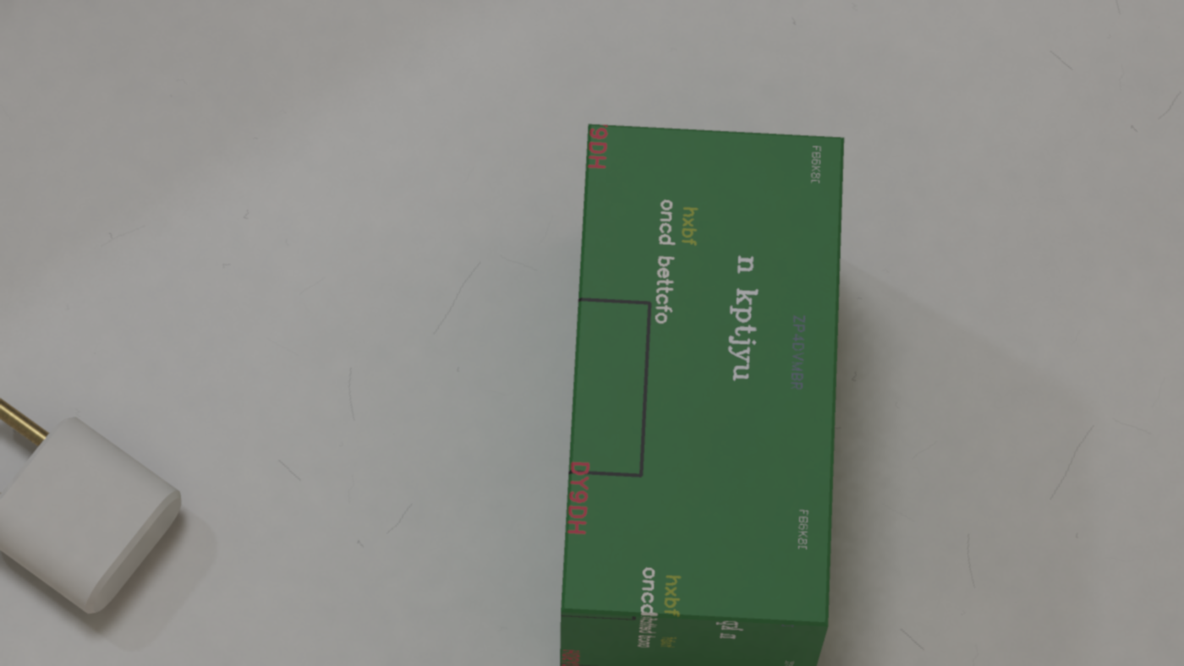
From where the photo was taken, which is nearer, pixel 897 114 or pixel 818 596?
pixel 818 596

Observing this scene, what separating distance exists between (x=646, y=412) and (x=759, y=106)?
135mm

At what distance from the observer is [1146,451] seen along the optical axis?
937mm

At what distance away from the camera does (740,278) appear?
0.868m

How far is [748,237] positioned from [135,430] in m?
0.170

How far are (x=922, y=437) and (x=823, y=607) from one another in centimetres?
10.5

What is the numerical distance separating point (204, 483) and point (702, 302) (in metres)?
0.145

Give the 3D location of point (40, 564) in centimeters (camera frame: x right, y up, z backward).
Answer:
(-13.3, -5.6, -90.9)

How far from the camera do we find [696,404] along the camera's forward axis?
33.80 inches

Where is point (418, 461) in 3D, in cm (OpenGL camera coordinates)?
(-4.3, -3.2, -93.4)

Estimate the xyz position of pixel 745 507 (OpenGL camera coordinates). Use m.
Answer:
(0.035, -0.040, -0.851)

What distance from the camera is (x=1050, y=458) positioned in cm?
93.6

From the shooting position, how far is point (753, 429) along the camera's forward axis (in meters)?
0.857

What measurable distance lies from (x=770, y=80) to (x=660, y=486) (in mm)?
155

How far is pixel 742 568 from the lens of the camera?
846 millimetres

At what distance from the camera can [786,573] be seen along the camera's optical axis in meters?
0.846

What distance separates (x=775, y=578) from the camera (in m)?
0.846

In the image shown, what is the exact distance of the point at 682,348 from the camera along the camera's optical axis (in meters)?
0.863

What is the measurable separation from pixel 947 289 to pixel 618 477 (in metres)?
0.136

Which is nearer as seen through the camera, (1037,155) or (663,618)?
(663,618)

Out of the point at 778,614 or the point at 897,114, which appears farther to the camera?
the point at 897,114
